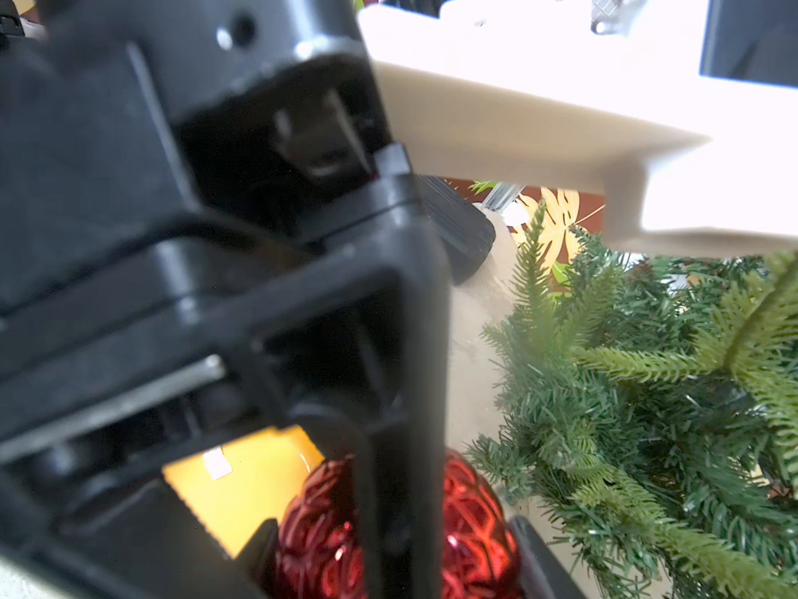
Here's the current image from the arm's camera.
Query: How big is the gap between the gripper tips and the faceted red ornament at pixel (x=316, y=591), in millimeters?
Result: 26
